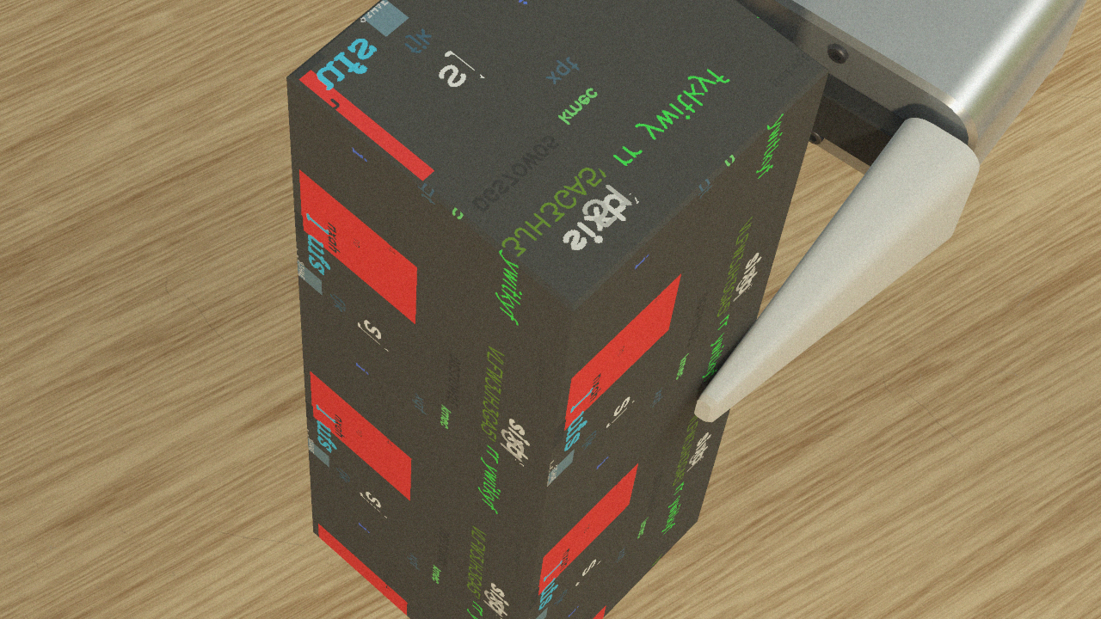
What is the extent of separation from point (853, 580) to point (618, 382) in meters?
0.410

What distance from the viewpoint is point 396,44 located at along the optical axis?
0.421 m

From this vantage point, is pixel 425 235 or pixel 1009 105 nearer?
pixel 425 235

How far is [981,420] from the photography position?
2.916 feet

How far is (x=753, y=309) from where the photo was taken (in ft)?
1.638

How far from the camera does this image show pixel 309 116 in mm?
422

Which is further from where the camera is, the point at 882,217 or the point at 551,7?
the point at 882,217

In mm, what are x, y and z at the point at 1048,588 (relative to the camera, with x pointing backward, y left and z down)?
(-839, -178, 100)

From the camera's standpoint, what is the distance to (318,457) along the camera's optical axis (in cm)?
54.9

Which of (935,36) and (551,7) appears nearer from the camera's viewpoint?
(551,7)

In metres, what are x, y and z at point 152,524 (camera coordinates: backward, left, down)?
(-0.858, 0.146, 0.079)

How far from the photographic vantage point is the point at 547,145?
1.355 ft

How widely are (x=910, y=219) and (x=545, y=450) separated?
11.3 cm

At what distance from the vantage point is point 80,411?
0.892 m

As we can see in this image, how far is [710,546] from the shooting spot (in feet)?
2.792

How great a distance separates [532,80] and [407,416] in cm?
9.8
